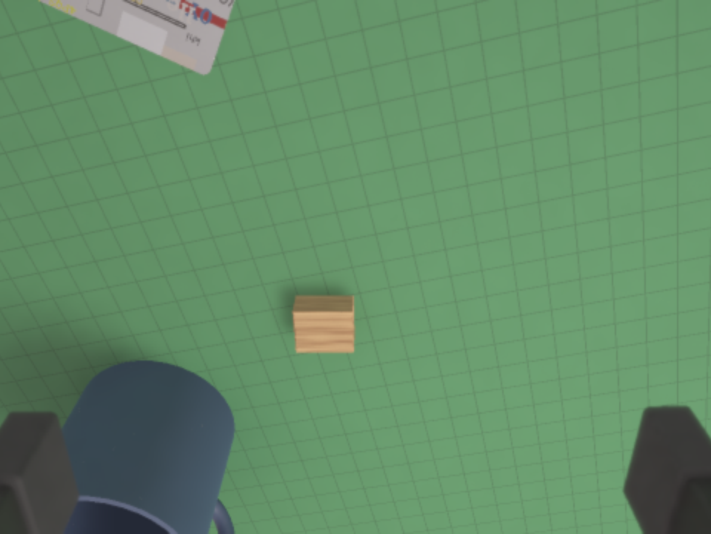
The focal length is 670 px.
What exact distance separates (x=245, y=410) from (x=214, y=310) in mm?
71

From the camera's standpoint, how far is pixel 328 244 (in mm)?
334

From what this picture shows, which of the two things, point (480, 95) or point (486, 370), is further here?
point (486, 370)

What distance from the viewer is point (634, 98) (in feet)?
0.96

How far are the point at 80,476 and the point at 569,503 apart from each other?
29.2 centimetres

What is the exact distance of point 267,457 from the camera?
0.41m

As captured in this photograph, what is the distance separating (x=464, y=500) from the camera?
426mm

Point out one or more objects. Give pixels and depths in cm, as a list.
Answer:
- mug [148, 451]: 32.5 cm
- block [323, 324]: 34.1 cm

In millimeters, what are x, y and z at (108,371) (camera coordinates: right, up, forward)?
(-137, -58, 376)

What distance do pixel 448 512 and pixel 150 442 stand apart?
0.20 metres

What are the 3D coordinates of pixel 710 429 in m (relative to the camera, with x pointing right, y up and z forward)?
(0.207, -0.095, 0.388)

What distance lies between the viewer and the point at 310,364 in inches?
14.73

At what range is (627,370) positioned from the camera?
36.8cm

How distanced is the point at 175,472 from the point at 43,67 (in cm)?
19.5

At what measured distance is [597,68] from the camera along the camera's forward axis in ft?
0.94

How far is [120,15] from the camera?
281 mm

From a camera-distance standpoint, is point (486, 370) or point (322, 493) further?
point (322, 493)
